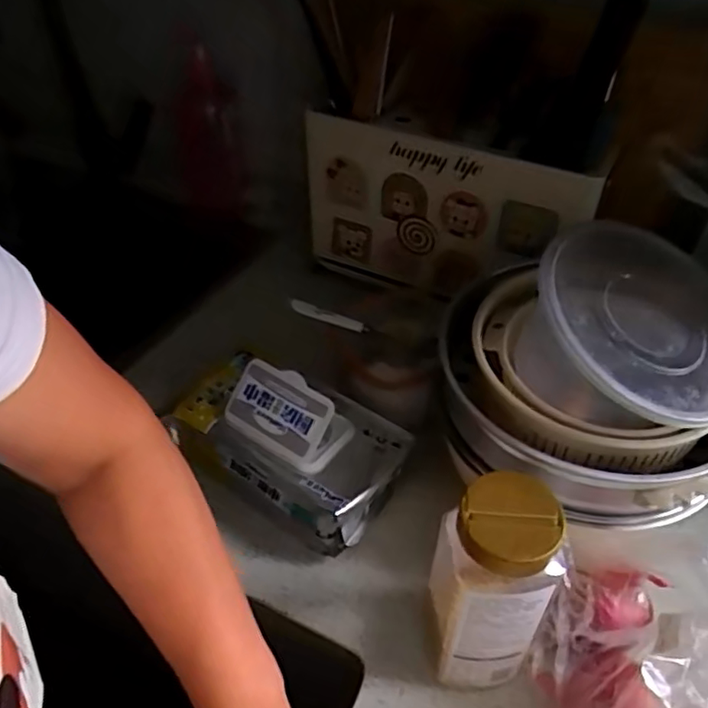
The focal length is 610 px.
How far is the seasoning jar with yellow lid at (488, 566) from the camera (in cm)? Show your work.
Endpoints: (515, 471), (473, 688)
True size ≈ 15.8 cm
Size in pixels = √((515 − 473)² + (688 − 471)²) = 221 px
Distance = focal length × true size ÷ size in pixels = 610 × 15.8 ÷ 221 = 43.6 cm
